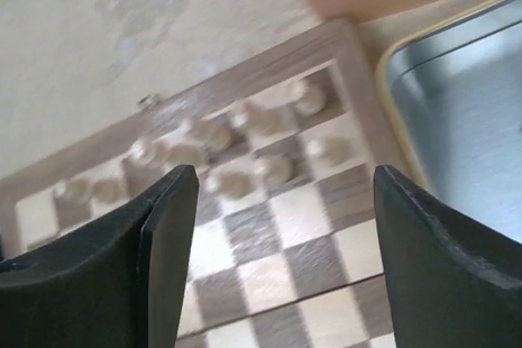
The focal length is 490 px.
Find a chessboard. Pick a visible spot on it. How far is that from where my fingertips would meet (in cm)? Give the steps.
Where the fingertips would meet: pixel (284, 175), depth ~ 15.0 cm
Chessboard: pixel (285, 246), depth ~ 27.3 cm
Ahead = object depth - fingertip depth = 27.3 - 15.0 = 12.3 cm
Right of the fingertips ~ -0.1 cm
Down from the fingertips ~ 5.2 cm
Straight-line distance = sqrt(ahead**2 + right**2 + down**2) = sqrt(12.3**2 + (-0.1)**2 + 5.2**2) = 13.4 cm
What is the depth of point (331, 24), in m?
0.286
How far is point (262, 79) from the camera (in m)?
0.296
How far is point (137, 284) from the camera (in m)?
0.090
